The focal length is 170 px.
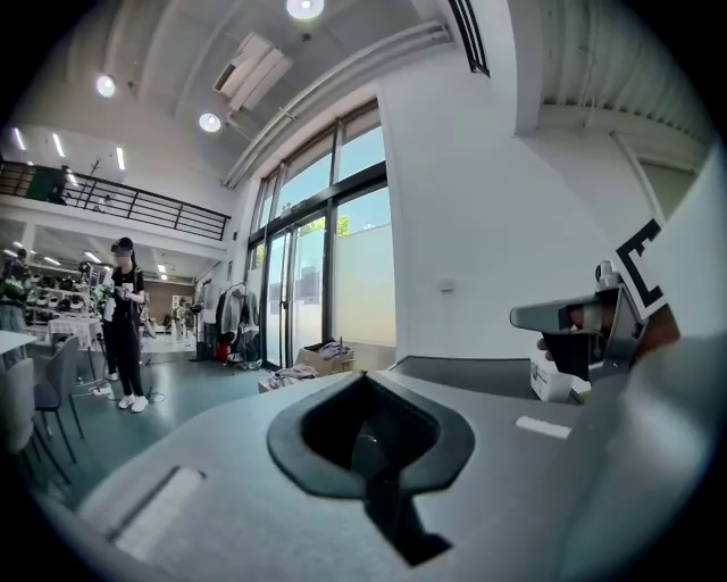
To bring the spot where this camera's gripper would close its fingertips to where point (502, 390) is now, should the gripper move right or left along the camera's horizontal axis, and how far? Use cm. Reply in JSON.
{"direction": "right", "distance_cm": 37.5}

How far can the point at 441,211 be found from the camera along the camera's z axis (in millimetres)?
1197

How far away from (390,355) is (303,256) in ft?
6.125

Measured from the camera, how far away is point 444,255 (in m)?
1.169

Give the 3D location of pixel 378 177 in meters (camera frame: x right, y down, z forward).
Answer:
(0.173, -1.352, 1.847)

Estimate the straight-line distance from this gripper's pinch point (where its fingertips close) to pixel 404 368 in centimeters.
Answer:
62.4

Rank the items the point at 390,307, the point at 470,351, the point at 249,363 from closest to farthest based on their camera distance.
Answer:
the point at 470,351 → the point at 390,307 → the point at 249,363

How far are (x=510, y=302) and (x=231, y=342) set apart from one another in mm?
3962

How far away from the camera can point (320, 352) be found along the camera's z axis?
57.47 inches

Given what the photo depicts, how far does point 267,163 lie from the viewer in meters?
3.474

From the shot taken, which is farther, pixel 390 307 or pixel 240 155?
pixel 240 155

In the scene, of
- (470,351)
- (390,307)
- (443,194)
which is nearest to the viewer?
(470,351)

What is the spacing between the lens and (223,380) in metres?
2.003

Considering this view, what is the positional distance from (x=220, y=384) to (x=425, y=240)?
123.10 inches

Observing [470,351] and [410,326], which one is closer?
[470,351]

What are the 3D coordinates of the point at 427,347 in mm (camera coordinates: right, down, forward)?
(461, 416, 1176)

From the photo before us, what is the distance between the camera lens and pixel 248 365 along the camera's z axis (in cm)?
256.1

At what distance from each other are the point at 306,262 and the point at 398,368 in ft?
7.141

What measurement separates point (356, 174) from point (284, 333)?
98.91 inches

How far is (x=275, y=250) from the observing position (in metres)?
3.001

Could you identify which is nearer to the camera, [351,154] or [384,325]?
[384,325]

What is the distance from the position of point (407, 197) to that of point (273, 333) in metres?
2.877

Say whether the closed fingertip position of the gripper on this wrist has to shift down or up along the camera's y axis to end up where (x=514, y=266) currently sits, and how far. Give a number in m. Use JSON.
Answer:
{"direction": "up", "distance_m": 0.210}

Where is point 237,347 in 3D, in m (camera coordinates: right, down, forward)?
(-2.159, 0.976, 2.473)

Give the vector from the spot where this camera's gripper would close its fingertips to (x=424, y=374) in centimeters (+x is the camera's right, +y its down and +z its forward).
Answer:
(21.1, 25.5, 46.3)

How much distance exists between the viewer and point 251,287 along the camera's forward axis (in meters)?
3.417

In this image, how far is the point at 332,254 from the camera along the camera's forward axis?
2168 mm
